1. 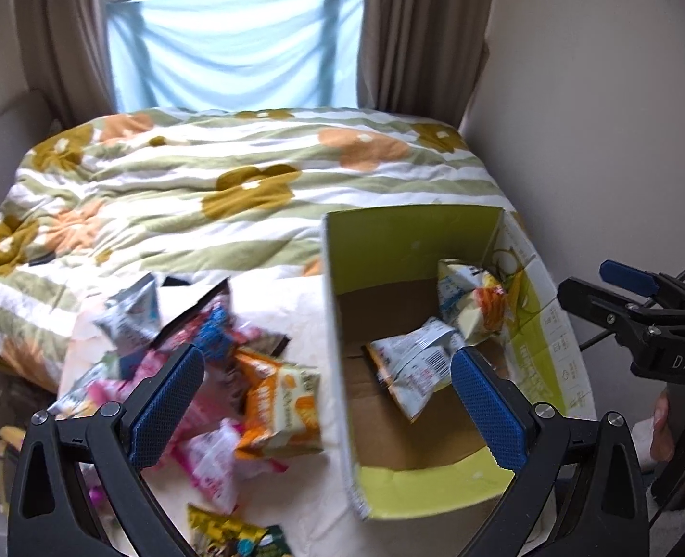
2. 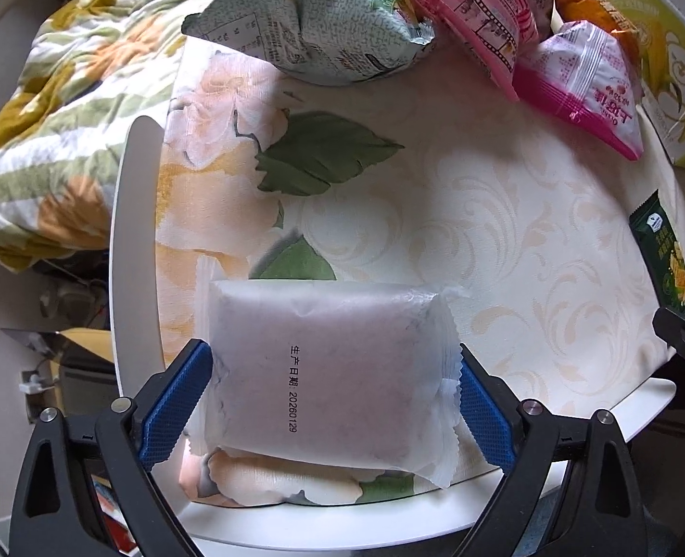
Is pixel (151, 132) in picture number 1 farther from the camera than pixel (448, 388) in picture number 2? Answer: Yes
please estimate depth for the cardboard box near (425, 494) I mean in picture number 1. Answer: About 205 millimetres
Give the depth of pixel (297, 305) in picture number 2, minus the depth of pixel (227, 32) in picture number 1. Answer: -828 millimetres
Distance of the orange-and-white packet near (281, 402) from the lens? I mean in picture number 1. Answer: About 256 millimetres
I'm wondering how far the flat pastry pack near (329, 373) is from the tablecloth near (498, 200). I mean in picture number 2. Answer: About 110 millimetres
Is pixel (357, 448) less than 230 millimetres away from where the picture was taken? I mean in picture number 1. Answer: No
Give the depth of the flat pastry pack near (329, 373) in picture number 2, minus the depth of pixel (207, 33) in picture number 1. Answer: -809 millimetres
